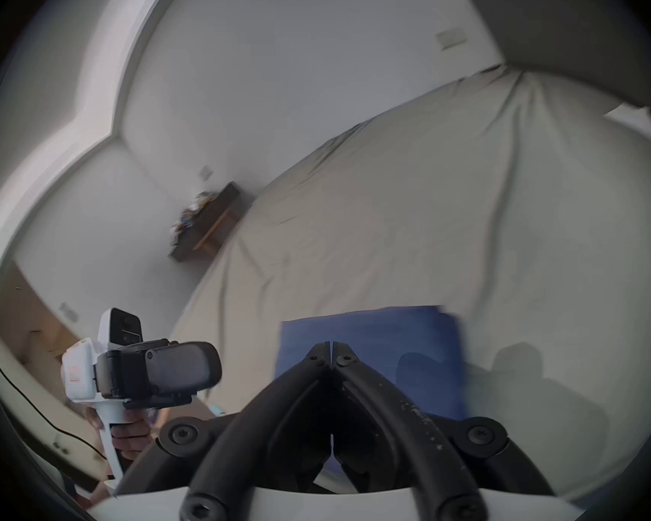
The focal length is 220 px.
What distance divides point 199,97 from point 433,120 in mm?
1688

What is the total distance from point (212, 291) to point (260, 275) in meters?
0.380

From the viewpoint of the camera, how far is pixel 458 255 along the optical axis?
0.253 m

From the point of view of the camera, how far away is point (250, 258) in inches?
30.08

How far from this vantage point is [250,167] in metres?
1.628

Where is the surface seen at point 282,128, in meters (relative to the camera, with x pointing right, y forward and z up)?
(-0.312, 1.307, 0.924)

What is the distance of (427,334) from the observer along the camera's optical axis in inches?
8.46

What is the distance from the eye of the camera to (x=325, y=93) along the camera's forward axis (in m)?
1.061

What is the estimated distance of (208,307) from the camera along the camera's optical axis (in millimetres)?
747

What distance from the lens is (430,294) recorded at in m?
0.249

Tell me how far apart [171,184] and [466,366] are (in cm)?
282.6

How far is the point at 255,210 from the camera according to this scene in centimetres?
130.7

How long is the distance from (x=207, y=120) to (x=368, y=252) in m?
1.798

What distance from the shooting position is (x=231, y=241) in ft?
3.932

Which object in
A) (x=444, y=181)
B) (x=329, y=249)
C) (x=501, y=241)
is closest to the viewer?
(x=501, y=241)

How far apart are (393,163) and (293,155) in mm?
1129

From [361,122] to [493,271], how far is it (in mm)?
1302

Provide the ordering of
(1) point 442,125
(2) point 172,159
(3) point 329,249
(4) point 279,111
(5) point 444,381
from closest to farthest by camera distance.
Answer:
1. (5) point 444,381
2. (3) point 329,249
3. (1) point 442,125
4. (4) point 279,111
5. (2) point 172,159

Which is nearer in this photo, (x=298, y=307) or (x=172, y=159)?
(x=298, y=307)

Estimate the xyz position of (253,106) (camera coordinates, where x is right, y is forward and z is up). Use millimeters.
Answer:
(-521, 1207, 1074)

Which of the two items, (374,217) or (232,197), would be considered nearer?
(374,217)

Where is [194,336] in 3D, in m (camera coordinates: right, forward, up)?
(-0.479, 0.666, -0.280)

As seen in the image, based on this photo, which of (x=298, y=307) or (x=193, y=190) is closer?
(x=298, y=307)
